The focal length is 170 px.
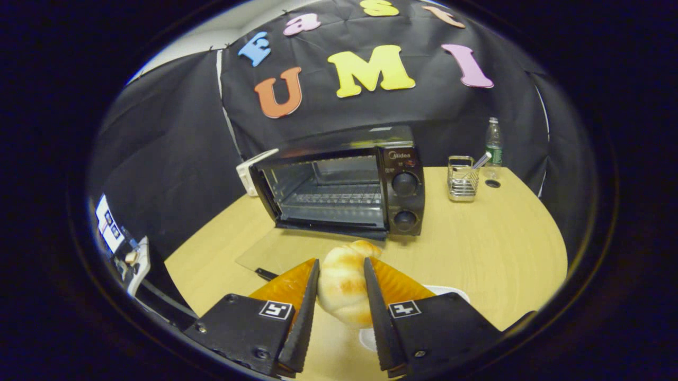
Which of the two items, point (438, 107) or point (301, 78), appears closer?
point (438, 107)

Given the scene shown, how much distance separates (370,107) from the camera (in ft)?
2.127

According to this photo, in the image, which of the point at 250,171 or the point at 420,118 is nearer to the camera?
the point at 250,171

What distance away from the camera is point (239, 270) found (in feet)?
1.036

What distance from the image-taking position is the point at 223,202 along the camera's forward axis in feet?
3.060

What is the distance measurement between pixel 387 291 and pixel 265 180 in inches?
13.82

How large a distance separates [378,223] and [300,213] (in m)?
0.207

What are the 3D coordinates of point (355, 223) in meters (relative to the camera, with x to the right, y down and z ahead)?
(0.031, 0.069, 0.348)

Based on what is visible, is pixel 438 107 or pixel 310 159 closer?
pixel 310 159

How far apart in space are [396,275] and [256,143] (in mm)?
1080

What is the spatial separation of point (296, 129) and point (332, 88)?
30.8 centimetres

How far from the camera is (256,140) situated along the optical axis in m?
0.915

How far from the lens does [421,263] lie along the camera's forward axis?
10.11 inches

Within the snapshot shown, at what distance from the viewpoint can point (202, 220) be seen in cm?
84.6

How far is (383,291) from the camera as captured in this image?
0.086m

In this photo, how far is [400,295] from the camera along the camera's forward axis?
7.9cm

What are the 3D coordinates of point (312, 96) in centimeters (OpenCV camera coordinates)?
(-13.6, -53.7, 69.2)

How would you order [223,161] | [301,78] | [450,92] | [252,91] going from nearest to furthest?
[450,92]
[301,78]
[252,91]
[223,161]

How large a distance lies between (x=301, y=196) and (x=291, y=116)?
580 mm

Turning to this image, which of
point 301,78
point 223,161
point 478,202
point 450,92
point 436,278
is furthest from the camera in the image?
point 223,161

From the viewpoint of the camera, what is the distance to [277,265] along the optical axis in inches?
12.27

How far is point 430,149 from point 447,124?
15.8cm

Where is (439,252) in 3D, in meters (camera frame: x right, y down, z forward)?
(0.187, 0.124, 0.267)
